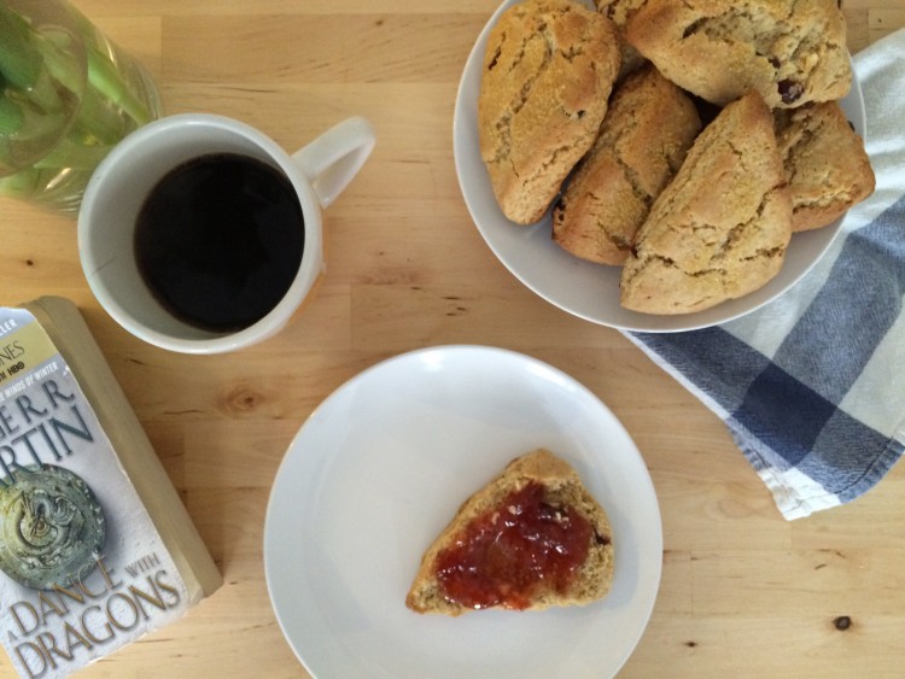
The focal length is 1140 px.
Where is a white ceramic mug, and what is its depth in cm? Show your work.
Pixel: (173, 152)
Edges: (86, 273), (373, 135)
Size in pixels = √((373 - 86)² + (273 - 135)²) = 318 px
Physical size ≈ 12.2 cm
Depth = focal length · physical size / size in pixels = 1140 · 12.2 / 318 = 43.7 cm
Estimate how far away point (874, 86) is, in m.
0.523
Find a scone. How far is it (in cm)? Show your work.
Pixel: (714, 220)
Edges: (664, 311), (770, 111)
Size in pixels = √((770 - 664)² + (311 - 111)²) = 226 px
Physical size ≈ 9.1 cm
Depth = focal length · physical size / size in pixels = 1140 · 9.1 / 226 = 45.9 cm
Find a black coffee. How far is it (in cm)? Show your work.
Pixel: (220, 240)
Edges: (193, 325), (246, 157)
Size in pixels = √((246 - 193)² + (325 - 157)²) = 176 px
Physical size ≈ 7.2 cm
Depth = focal length · physical size / size in pixels = 1140 · 7.2 / 176 = 46.6 cm
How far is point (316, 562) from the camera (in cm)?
51.9
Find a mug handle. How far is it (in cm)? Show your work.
Pixel: (336, 157)
Edges: (311, 186), (366, 121)
Size in pixels = √((366 - 311)² + (186 - 121)²) = 85 px
Physical size ≈ 3.2 cm
Depth = focal length · physical size / size in pixels = 1140 · 3.2 / 85 = 42.9 cm
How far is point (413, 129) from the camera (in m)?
0.529
